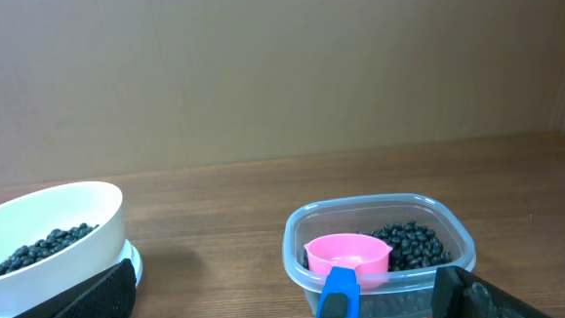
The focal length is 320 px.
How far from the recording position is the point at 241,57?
562 millimetres

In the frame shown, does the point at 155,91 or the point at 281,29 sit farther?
the point at 155,91

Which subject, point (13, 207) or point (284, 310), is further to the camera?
point (13, 207)

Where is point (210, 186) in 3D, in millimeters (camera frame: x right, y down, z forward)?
(-128, 49, 562)

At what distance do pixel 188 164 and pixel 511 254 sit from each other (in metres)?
0.551

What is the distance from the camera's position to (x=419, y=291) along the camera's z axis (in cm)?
23.1

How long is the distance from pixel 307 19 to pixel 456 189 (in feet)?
1.186

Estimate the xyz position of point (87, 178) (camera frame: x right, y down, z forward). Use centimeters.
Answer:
(-40.4, 4.2, 65.8)

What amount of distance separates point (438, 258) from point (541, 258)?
0.459 feet

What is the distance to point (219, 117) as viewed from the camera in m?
0.609

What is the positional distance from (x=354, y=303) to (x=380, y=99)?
46.5cm

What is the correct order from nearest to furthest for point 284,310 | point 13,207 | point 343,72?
point 284,310 < point 13,207 < point 343,72

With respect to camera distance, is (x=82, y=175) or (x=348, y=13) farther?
(x=82, y=175)

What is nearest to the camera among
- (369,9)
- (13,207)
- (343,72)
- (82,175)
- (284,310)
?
(284,310)

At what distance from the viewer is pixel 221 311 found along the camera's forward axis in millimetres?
315

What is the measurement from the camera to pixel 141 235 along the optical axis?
1.477 feet

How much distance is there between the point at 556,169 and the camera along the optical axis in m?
0.477

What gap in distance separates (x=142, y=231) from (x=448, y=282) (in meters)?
0.454

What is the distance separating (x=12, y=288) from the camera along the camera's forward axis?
0.248 m

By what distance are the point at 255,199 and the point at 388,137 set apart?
298mm

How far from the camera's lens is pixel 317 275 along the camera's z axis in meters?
0.243

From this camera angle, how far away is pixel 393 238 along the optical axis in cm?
31.8

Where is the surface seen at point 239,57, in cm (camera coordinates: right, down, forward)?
(-7.6, -18.0, 56.2)
